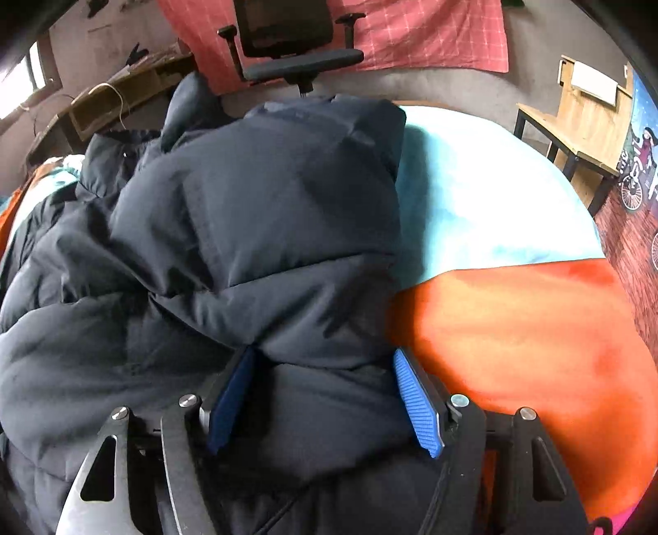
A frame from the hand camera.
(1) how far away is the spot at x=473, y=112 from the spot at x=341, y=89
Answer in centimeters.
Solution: Measured in 3D, the distance from the spot at x=341, y=89 to the spot at x=473, y=112 is 85.1cm.
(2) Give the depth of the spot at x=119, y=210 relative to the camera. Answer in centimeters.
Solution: The distance between the lens and the spot at x=119, y=210 is 11.0cm.
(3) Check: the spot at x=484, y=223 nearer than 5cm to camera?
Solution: no
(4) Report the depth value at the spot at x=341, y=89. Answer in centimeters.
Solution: In this image, the depth of the spot at x=341, y=89 is roughly 116.4cm.
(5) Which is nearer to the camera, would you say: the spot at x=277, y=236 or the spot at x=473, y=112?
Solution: Weighing the spot at x=277, y=236 against the spot at x=473, y=112 for camera distance, the nearer is the spot at x=277, y=236.
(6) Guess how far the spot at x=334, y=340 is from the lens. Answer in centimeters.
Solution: The spot at x=334, y=340 is at a depth of 9.4cm.
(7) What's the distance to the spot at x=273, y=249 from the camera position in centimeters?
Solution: In camera coordinates, the spot at x=273, y=249 has a depth of 10.0cm.
